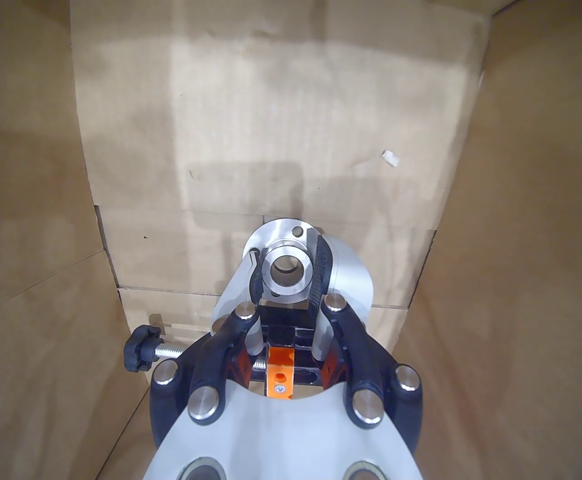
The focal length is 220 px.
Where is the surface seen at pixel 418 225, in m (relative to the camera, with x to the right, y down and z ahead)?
(0.085, -0.010, 0.141)

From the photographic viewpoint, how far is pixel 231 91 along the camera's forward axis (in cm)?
11.3

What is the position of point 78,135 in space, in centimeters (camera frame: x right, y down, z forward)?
(-11.8, -6.0, 11.9)

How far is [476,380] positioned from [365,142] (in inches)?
5.00

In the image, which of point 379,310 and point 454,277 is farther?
point 379,310

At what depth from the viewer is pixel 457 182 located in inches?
4.83

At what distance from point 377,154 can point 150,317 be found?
0.197 metres

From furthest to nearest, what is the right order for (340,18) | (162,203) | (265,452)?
(162,203), (340,18), (265,452)

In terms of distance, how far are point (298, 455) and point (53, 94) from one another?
184 millimetres

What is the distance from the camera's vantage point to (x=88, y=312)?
140 mm

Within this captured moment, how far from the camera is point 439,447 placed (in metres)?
0.108

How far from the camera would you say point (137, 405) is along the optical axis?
7.47 inches

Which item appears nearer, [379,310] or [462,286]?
[462,286]

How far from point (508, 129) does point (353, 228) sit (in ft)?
0.284

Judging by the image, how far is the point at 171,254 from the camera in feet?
0.491

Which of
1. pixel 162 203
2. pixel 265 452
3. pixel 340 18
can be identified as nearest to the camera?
pixel 265 452

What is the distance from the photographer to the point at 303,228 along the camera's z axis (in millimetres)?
131

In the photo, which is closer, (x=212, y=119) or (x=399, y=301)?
(x=212, y=119)

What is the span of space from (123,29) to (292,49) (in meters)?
0.086

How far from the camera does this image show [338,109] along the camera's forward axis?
0.117 meters

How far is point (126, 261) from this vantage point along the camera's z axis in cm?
15.2

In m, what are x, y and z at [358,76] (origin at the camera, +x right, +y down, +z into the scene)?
(0.038, -0.086, 0.110)

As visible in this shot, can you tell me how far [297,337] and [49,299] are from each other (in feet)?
0.469
